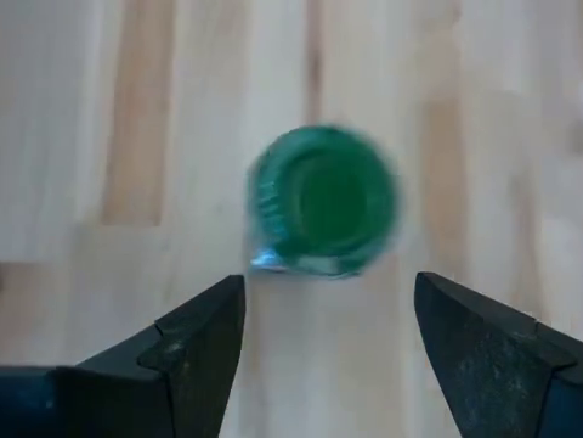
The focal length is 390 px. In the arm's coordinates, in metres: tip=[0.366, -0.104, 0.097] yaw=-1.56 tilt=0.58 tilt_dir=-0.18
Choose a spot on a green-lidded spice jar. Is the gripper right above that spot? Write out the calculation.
Green-lidded spice jar: at (323, 200)
Where the gripper would land: (288, 300)
Gap right in the picture: about -0.002 m
Gap up in the picture: about 0.024 m
Picture right, in the arm's axes = (cos(yaw), sin(yaw)) = (cos(-1.56), sin(-1.56)) = (0.011, -1.000)
Picture up, in the arm's axes = (-sin(yaw), cos(yaw)) = (1.000, 0.011)
Move = gap right * picture right + gap up * picture up = -0.002 * (0.011, -1.000) + 0.024 * (1.000, 0.011) = (0.024, 0.002) m
Goal = tip + move = (0.366, -0.104) + (0.024, 0.002) = (0.390, -0.102) m
Distance to move = sqrt(0.024^2 + 0.002^2) = 0.024 m
Lined up (within 0.02 m)? 0.024 >= 0.02, so no
